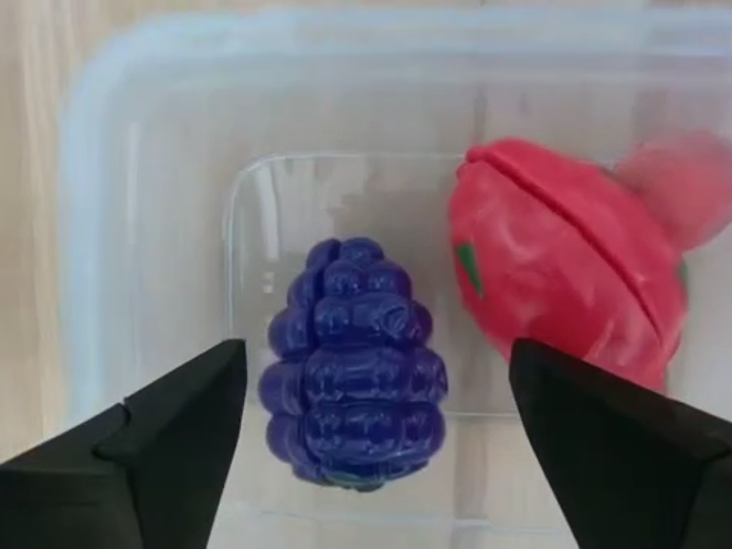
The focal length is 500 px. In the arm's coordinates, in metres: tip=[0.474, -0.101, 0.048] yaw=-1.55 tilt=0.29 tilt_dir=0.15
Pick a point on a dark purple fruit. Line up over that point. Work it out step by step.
Dark purple fruit: at (354, 363)
Going straight down, the gripper lands at: (383, 361)
Error right in the image ≈ -0.006 m
Error up in the image ≈ -0.001 m
Image right, in the arm's axes = (cos(yaw), sin(yaw)) = (cos(-1.55), sin(-1.55)) = (0.021, -1.000)
Image up, in the arm's axes = (-sin(yaw), cos(yaw)) = (1.000, 0.021)
Move = error right × image right + error up × image up = -0.006 × (0.021, -1.000) + (-0.001) × (1.000, 0.021) = (-0.001, 0.006) m
Goal = tip + move = (0.474, -0.101) + (-0.001, 0.006) = (0.473, -0.095) m
Distance to move = √((-0.001)² + 0.006²) = 0.006 m
Lined up before the move (within 0.02 m)? 0.006 < 0.02, so yes
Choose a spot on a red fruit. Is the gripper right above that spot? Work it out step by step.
Red fruit: at (555, 261)
Going straight down, the gripper lands at: (383, 361)
Error right in the image ≈ 0.037 m
Error up in the image ≈ 0.023 m
Image right, in the arm's axes = (cos(yaw), sin(yaw)) = (cos(-1.55), sin(-1.55)) = (0.021, -1.000)
Image up, in the arm's axes = (-sin(yaw), cos(yaw)) = (1.000, 0.021)
Move = error right × image right + error up × image up = 0.037 × (0.021, -1.000) + 0.023 × (1.000, 0.021) = (0.024, -0.037) m
Goal = tip + move = (0.474, -0.101) + (0.024, -0.037) = (0.498, -0.138) m
Distance to move = √(0.024² + (-0.037)²) = 0.044 m
Lined up (within 0.02 m)? 0.044 ≥ 0.02, so no
